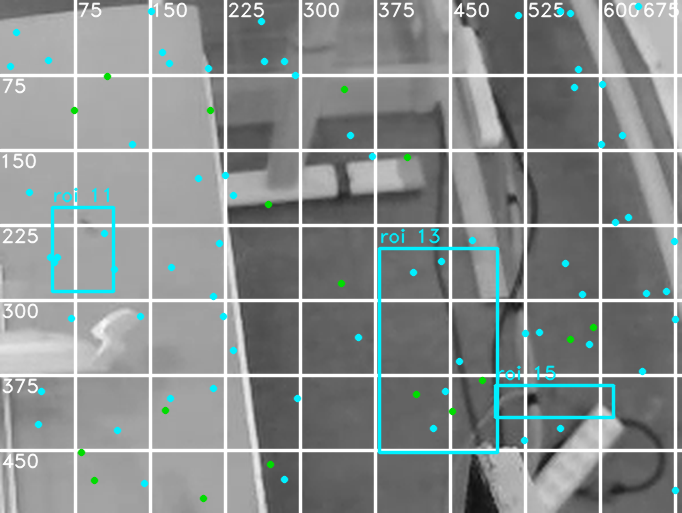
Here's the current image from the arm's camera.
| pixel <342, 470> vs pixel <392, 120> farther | Pixel <392, 120> |
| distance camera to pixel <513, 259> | 1.48m |
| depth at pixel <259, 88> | 1.49m |
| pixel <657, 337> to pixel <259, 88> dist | 0.86m |
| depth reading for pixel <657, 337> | 1.47m |
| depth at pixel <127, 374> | 0.40m |
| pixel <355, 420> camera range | 1.33m |
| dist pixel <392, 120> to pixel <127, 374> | 1.21m |
